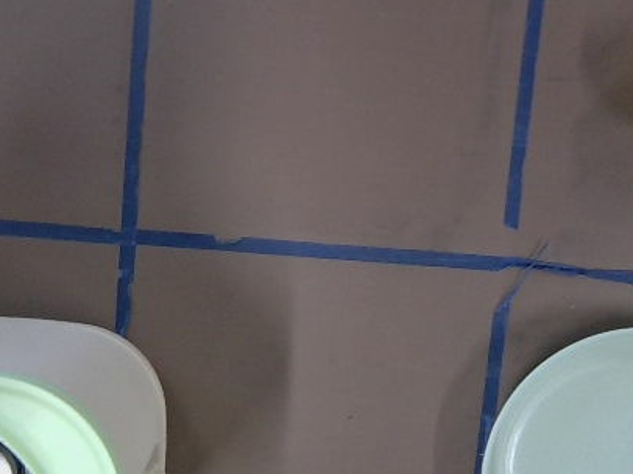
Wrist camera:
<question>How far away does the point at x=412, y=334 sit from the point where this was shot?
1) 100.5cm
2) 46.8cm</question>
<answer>2) 46.8cm</answer>
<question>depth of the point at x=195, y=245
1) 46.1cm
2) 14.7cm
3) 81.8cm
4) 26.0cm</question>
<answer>1) 46.1cm</answer>
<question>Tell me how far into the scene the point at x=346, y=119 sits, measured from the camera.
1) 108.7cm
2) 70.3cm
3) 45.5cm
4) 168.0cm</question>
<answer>3) 45.5cm</answer>
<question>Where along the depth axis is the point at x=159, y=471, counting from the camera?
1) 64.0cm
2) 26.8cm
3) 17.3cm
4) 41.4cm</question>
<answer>4) 41.4cm</answer>
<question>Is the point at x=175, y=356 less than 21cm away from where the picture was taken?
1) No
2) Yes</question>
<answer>1) No</answer>
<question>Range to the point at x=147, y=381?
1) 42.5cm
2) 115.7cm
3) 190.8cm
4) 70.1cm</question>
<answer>1) 42.5cm</answer>
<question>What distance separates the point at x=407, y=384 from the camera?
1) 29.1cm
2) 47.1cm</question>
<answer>2) 47.1cm</answer>
